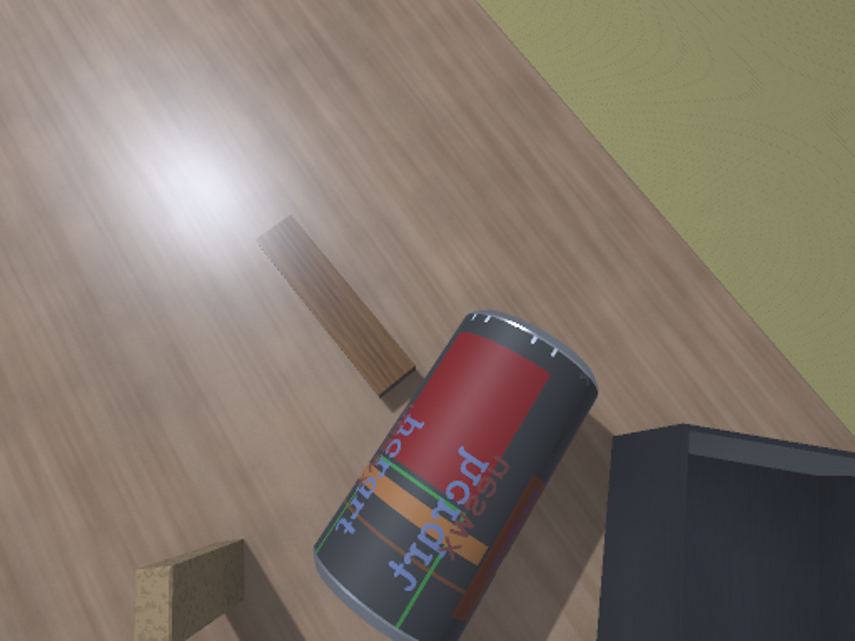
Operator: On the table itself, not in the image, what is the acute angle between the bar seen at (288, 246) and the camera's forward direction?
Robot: 38°.
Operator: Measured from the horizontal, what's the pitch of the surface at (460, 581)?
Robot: 37°.
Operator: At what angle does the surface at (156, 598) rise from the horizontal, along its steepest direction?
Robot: 0°.
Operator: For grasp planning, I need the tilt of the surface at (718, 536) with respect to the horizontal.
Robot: 0°.
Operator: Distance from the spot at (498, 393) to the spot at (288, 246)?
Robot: 5 in.
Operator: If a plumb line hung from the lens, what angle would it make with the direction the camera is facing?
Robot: 15°.
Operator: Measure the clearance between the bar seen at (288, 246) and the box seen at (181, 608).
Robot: 4 in.
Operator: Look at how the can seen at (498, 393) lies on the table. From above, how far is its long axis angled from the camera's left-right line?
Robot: 57°.
